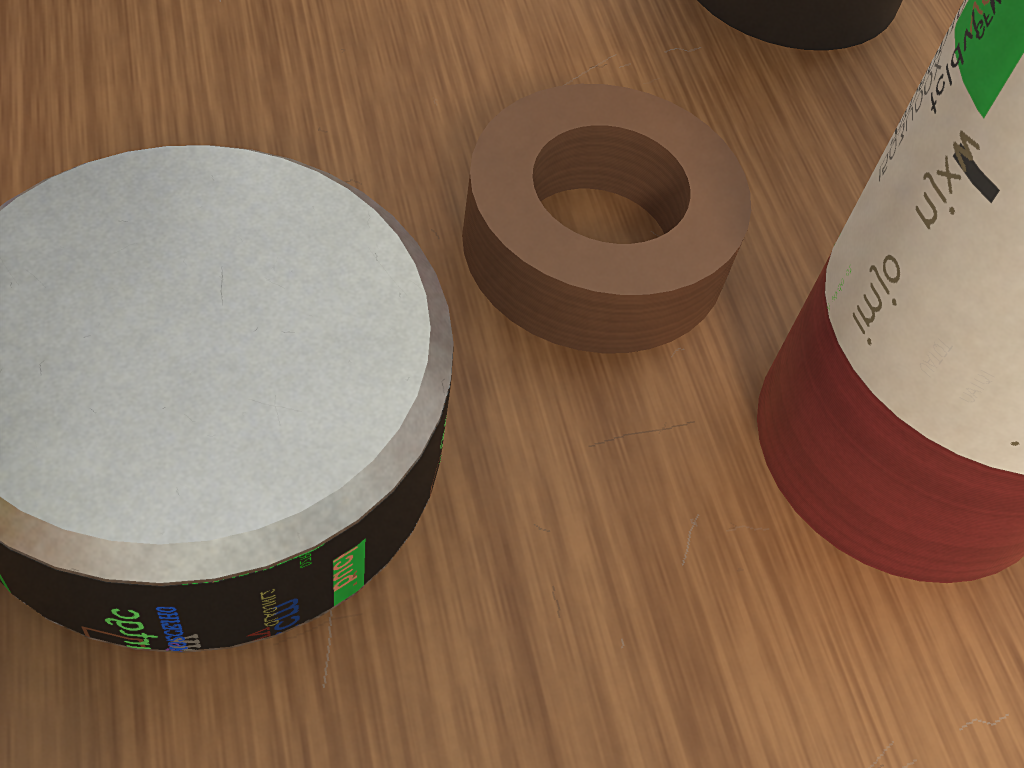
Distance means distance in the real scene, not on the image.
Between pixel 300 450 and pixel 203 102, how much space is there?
118 mm

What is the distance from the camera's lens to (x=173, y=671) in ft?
0.62

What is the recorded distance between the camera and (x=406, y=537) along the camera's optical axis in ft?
0.66

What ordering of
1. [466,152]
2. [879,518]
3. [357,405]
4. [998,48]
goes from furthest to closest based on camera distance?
[466,152] → [879,518] → [357,405] → [998,48]

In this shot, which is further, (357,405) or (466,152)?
(466,152)

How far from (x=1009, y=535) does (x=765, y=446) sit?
0.151 ft

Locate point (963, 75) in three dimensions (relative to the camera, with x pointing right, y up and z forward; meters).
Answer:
(0.058, 0.040, 0.152)

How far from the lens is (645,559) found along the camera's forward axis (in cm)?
21.0

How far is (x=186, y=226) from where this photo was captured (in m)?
0.20

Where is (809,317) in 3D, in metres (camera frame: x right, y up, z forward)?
(0.052, 0.012, 0.205)

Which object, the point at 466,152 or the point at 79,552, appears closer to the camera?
the point at 79,552

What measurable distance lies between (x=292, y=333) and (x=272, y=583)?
39 millimetres

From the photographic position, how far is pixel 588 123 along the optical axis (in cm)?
24.3

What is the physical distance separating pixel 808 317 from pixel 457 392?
0.07 meters

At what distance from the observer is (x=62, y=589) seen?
0.17 meters

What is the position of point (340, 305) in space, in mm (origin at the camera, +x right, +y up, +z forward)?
(-28, 13, 190)

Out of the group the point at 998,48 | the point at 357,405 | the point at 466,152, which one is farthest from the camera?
the point at 466,152

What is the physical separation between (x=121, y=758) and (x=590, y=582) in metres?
0.08

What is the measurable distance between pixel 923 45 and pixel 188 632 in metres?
0.23

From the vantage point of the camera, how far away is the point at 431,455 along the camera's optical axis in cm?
19.1

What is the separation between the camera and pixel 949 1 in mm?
313

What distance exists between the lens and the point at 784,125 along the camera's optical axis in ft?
0.91
